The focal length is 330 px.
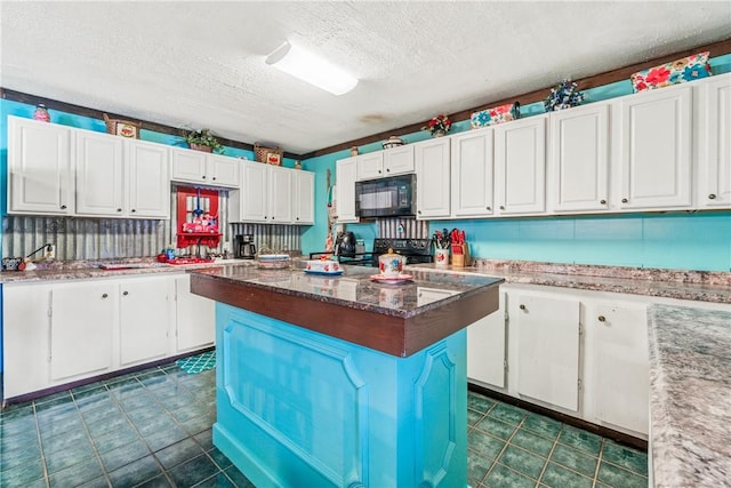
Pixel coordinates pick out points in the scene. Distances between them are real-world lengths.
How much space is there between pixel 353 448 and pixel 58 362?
2.78 m

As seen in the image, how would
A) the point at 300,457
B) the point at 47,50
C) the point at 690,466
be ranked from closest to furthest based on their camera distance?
the point at 690,466, the point at 300,457, the point at 47,50

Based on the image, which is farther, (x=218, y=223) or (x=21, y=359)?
(x=218, y=223)

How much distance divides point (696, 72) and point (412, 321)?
2.55 meters

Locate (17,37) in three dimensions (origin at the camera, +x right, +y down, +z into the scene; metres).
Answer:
(-2.17, -1.29, 2.08)

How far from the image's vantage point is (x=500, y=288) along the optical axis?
2596 mm

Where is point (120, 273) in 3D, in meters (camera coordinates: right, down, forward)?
(-2.18, 0.26, 2.97)

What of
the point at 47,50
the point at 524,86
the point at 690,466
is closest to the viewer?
the point at 690,466

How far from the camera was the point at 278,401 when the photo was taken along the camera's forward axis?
1.65 metres

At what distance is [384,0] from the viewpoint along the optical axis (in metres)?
1.77

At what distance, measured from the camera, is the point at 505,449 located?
6.58ft

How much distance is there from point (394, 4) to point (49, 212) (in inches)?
127

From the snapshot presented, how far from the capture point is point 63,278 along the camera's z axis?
2.68 metres

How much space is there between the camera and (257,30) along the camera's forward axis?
2033mm

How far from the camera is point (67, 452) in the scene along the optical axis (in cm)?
198

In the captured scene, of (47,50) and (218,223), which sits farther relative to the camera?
(218,223)

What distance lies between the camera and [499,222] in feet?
10.3

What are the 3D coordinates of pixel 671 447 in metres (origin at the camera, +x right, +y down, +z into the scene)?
(0.43, 0.29, 0.47)

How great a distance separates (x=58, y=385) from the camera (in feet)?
8.85

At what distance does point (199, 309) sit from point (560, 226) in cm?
354

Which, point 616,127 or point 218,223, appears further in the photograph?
point 218,223

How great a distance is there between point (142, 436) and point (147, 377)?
100 cm

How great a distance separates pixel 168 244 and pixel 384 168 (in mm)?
2616
